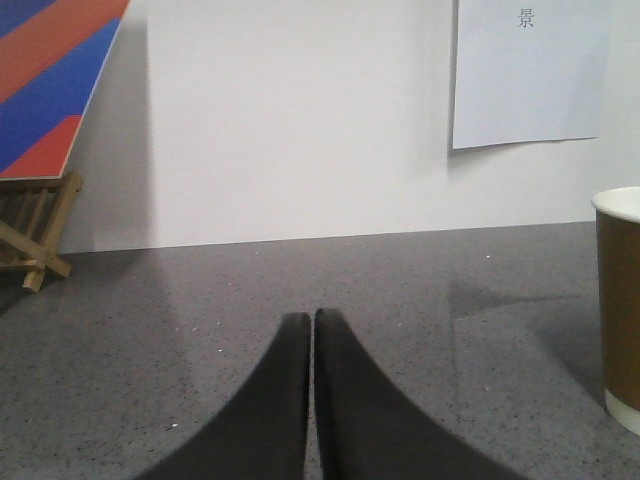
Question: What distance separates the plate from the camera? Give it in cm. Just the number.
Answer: Not in view

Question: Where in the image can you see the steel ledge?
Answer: Not in the image

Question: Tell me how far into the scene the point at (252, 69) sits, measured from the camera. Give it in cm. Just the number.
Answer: 67.1

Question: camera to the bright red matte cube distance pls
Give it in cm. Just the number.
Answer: Not visible

